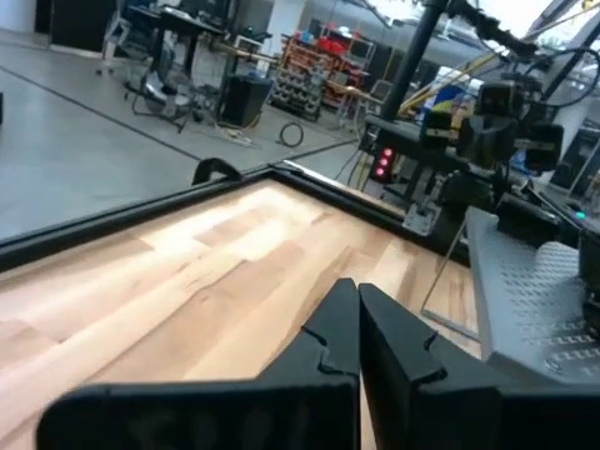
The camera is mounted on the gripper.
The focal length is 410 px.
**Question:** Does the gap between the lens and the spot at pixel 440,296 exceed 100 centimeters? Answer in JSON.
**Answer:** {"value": false}

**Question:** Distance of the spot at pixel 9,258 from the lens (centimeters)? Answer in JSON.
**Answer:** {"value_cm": 33.7}

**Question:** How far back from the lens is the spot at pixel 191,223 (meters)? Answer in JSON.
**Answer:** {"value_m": 0.468}

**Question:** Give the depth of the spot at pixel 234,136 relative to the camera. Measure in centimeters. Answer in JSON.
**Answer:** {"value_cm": 327.7}

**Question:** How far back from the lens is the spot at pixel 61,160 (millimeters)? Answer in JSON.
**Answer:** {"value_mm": 2194}

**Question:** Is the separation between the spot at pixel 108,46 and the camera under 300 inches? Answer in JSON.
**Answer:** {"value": true}

